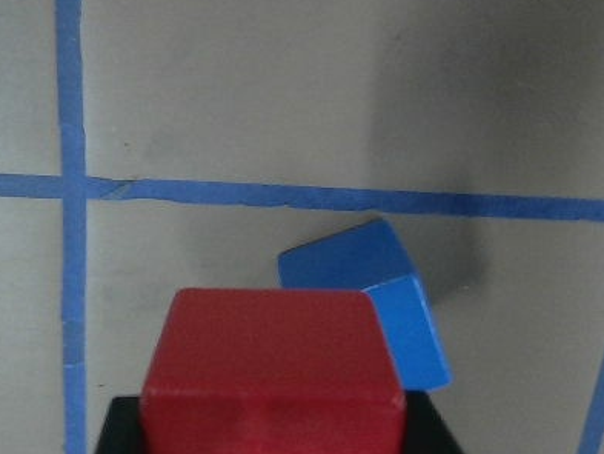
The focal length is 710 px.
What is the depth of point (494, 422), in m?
0.325
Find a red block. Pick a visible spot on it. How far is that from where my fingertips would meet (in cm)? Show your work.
Where the fingertips would meet: at (266, 431), depth ≈ 16.0 cm
Red block: at (274, 397), depth ≈ 13.0 cm
Forward = object depth - fingertip depth = 13.0 - 16.0 = -3.0 cm
Right of the fingertips ≈ -0.1 cm
Down from the fingertips ≈ -1.7 cm
Total distance = sqrt(forward^2 + right^2 + down^2) = sqrt((-3.0)^2 + (-0.1)^2 + (-1.7)^2) = 3.4 cm
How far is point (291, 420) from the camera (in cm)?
13.0
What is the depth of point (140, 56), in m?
0.273
